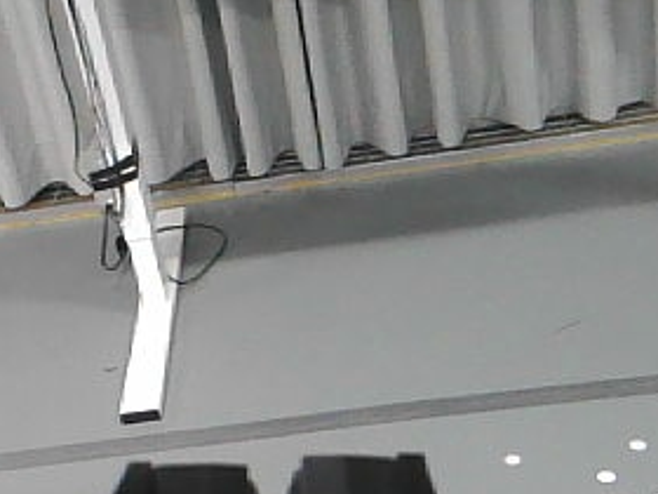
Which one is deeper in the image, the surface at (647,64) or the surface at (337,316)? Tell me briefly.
Farther: the surface at (647,64)
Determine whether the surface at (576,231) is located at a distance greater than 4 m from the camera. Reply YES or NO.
NO
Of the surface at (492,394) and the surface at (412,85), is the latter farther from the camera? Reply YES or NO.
YES
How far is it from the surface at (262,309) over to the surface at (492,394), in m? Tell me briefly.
It comes to 0.47 m.
